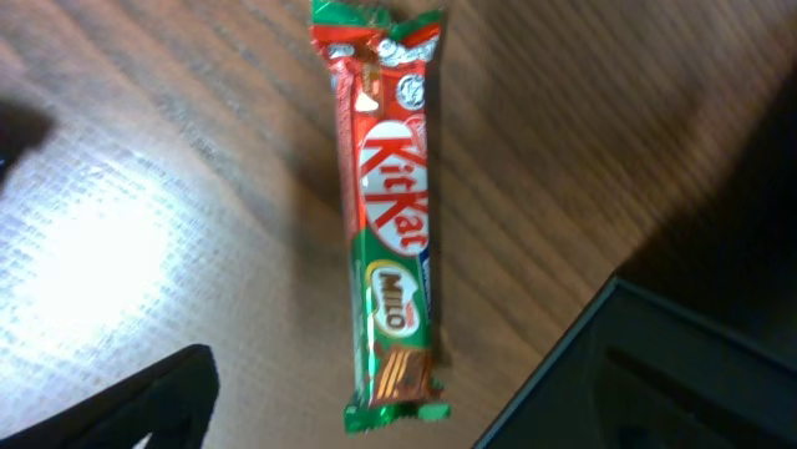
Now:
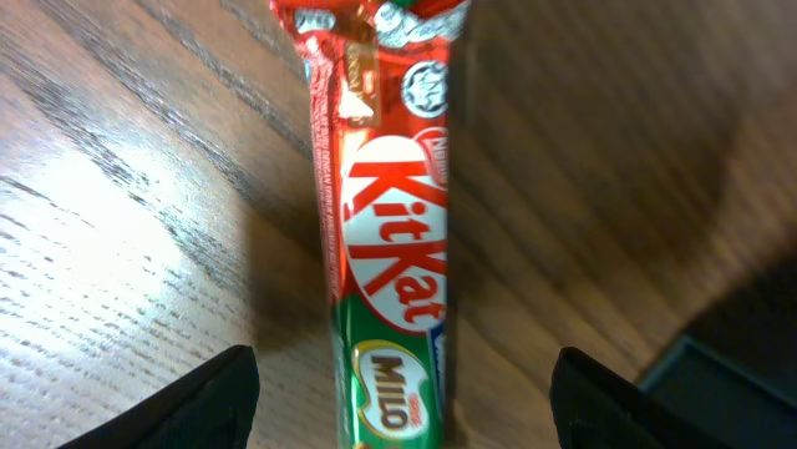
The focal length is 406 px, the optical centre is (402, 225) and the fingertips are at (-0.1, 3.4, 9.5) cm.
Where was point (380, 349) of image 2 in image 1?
[385, 268]
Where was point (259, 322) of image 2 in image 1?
[295, 258]
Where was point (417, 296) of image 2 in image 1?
[409, 229]
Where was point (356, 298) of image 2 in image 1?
[368, 231]
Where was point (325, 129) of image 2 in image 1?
[347, 119]
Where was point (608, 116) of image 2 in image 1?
[542, 110]
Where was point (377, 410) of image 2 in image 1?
[384, 314]
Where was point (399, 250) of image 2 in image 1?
[396, 197]
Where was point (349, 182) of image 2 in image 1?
[363, 152]
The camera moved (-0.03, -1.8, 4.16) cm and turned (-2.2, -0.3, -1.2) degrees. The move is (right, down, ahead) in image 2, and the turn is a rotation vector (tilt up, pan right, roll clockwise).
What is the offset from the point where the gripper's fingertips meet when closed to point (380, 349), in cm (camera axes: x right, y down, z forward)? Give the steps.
In image 1: (385, 268)
Lens distortion: small
Without the rotation = (385, 268) rotated by (2.2, 0.3, 1.2) degrees = (386, 252)
Parallax in y = 252 - 349 = -97 px
Pixels from centre = 252 - 225 = 27 px
Depth = (focal length × move down - pixels from centre × move ahead) / parallax = (406 × (-1.8) - 27 × 4.16) / (-97) = (-730.8 - 112.32) / (-97) = -843.12 / (-97) = 8.7 cm
Right of the camera = (x - centre x) × depth / focal length = (380 - 402) × 8.7 / 406 = -0.5 cm
Down from the camera = (y - centre y) × depth / focal length = (349 - 225) × 8.7 / 406 = 2.7 cm
Offset = (right, down, depth) - fingertips = (-0.5, 2.7, 8.7) - (-0.1, 3.4, 9.5) = (-0.4, -0.7, -0.8) cm
Is that point where the fingertips would close? yes
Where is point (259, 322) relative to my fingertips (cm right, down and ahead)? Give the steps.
In image 1: (295, 258)
Lens distortion: small
Without the rotation = (295, 258) rotated by (2.2, 0.3, 1.2) degrees = (297, 240)
Parallax in y = 240 - 322 = -82 px
Pixels from centre = 240 - 225 = 15 px
Depth = (focal length × move down - pixels from centre × move ahead) / parallax = (406 × (-1.8) - 15 × 4.16) / (-82) = (-730.8 - 62.4) / (-82) = -793.2 / (-82) = 9.7 cm
Right of the camera = (x - centre x) × depth / focal length = (259 - 402) × 9.7 / 406 = -3.4 cm
Down from the camera = (y - centre y) × depth / focal length = (322 - 225) × 9.7 / 406 = 2.3 cm
Offset = (right, down, depth) - fingertips = (-3.4, 2.3, 9.7) - (-0.1, 3.4, 9.5) = (-3.3, -1.1, 0.2) cm
Is that point where the fingertips would close? maybe
